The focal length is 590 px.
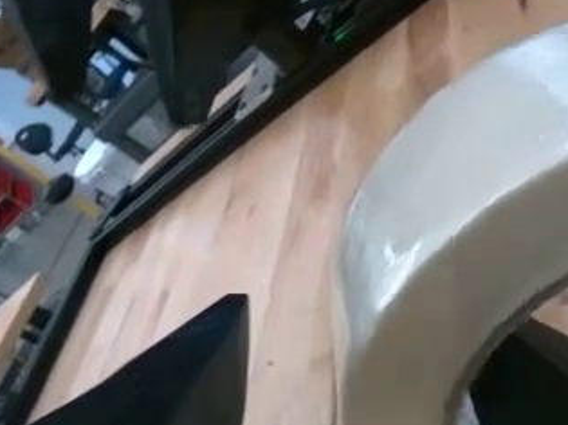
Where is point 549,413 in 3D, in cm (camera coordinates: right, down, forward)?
(3.5, 2.7, 7.6)

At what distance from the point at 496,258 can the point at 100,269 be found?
67.3cm

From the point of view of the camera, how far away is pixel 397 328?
0.08 meters

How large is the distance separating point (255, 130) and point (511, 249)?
474 millimetres

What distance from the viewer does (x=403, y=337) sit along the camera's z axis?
3.24 inches

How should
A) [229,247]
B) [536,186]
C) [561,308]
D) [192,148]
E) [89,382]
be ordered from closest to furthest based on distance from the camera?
[536,186], [561,308], [229,247], [89,382], [192,148]

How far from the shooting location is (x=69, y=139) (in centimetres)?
410.1

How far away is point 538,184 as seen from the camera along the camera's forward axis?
71mm

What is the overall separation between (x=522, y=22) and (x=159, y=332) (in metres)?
0.33

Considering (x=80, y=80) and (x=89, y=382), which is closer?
(x=80, y=80)

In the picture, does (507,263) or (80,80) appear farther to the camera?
(80,80)

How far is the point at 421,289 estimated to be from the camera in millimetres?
79

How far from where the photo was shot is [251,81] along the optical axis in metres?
0.56

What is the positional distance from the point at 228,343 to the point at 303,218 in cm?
29.2

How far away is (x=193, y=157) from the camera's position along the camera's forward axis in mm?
588

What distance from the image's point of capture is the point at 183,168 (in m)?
0.60

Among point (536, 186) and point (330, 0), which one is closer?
point (536, 186)

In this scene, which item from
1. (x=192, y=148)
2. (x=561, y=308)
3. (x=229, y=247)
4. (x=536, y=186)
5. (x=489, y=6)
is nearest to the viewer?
(x=536, y=186)

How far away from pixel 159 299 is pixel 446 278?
0.43 metres

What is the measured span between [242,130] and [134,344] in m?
0.21

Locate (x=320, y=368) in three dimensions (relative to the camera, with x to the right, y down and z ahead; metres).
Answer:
(0.017, 0.073, 0.273)

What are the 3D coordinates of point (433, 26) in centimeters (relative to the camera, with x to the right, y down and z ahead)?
(10.1, -12.6, 39.0)

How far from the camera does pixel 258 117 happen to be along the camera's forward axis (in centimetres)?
52.8
